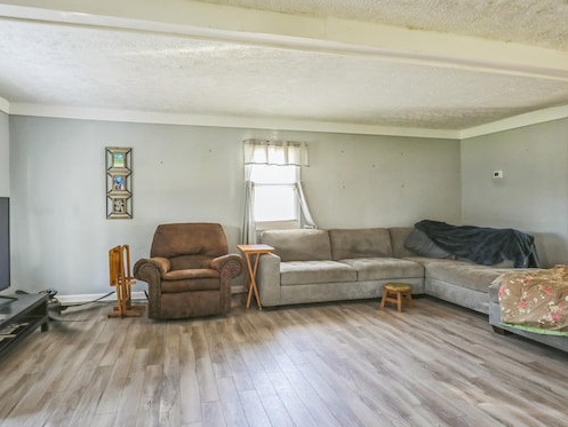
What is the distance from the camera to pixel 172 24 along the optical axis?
75.6 inches

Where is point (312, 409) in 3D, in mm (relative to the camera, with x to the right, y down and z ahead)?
(168, 1169, 2124)

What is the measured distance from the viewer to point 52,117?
4116mm

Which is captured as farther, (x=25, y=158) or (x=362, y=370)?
(x=25, y=158)

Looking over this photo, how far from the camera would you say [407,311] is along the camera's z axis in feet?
13.3

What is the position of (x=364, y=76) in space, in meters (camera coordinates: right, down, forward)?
(0.73, -1.27, 3.19)

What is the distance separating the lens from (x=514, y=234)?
4.41 m

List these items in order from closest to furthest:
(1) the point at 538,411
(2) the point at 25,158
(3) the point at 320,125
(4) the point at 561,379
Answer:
(1) the point at 538,411 < (4) the point at 561,379 < (2) the point at 25,158 < (3) the point at 320,125

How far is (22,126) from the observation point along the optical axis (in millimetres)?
4036

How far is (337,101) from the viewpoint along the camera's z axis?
4021mm

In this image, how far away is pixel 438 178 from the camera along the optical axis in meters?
5.81

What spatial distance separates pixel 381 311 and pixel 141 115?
382 centimetres

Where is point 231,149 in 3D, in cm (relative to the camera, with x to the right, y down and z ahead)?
(-74, -90, 479)

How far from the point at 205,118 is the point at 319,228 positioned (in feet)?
7.46

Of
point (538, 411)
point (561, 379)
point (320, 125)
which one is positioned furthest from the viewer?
point (320, 125)

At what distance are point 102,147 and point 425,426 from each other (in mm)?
4350

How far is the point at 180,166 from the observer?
458cm

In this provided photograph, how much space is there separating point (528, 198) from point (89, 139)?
5.83m

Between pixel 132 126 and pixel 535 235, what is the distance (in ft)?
18.0

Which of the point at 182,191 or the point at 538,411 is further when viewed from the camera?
the point at 182,191

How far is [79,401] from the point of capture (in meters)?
2.17

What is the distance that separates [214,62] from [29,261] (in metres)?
3.35
